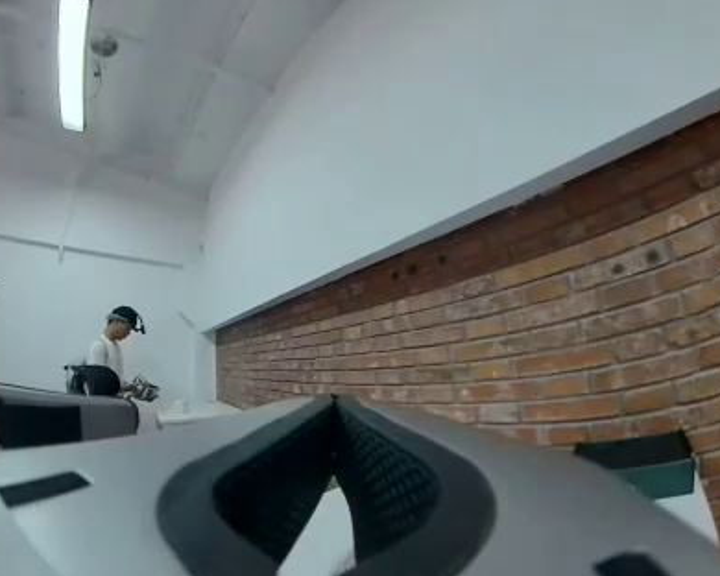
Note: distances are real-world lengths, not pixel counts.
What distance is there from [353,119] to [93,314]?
2.765 m

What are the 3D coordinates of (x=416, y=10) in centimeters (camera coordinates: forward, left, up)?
(79.3, -25.0, 108.2)

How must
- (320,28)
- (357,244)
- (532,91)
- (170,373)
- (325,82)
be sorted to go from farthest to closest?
(170,373) > (320,28) > (325,82) > (357,244) > (532,91)

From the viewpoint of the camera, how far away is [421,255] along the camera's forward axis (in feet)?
3.082

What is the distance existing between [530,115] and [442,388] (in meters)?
0.781

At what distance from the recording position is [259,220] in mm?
1633

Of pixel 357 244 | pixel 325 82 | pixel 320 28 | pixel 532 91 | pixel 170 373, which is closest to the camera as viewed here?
pixel 532 91

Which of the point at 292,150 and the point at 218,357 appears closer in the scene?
the point at 292,150

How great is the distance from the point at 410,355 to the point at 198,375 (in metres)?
2.348

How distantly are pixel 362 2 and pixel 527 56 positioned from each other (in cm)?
115.0

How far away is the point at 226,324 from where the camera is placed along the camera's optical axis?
2.072 meters

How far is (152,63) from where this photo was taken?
1.380 m

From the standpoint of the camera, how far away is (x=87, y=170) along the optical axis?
80.62 inches

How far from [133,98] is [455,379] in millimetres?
2981

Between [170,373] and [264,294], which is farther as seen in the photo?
[170,373]

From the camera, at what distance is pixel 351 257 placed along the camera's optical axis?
3.192 feet

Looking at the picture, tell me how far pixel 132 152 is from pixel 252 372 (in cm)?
258.7

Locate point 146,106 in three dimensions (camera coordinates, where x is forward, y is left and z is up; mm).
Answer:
(1722, 1842, 1557)

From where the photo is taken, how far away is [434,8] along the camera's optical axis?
28.73 inches

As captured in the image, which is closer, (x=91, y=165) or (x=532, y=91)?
(x=532, y=91)

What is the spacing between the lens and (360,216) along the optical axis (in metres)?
0.951

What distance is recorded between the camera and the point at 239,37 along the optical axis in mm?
1381

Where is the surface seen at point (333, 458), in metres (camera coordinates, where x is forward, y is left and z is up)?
(0.108, 0.010, -0.072)
